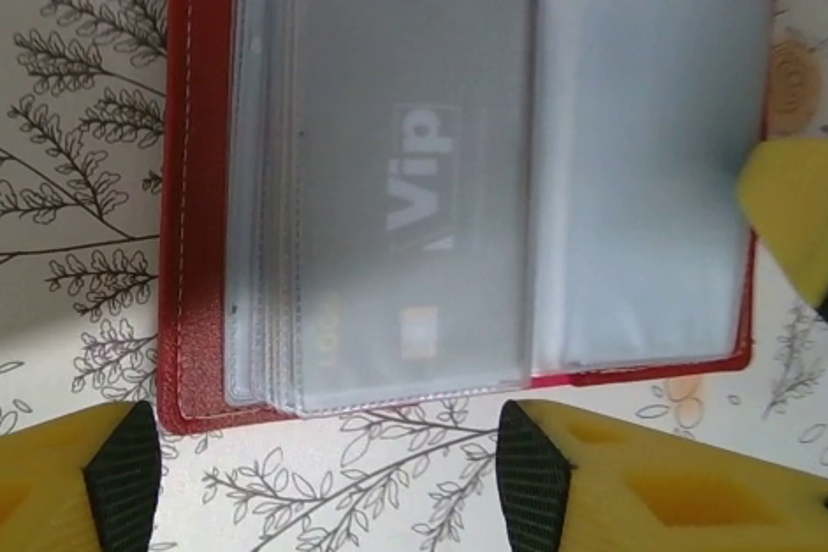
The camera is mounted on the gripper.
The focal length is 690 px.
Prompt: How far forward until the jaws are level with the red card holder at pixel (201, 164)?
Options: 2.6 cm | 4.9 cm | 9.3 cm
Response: 4.9 cm

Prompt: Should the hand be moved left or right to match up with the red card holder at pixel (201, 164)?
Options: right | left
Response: left

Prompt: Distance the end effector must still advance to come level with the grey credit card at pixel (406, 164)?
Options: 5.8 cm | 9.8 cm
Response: 5.8 cm

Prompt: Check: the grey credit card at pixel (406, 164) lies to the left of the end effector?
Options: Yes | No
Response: No

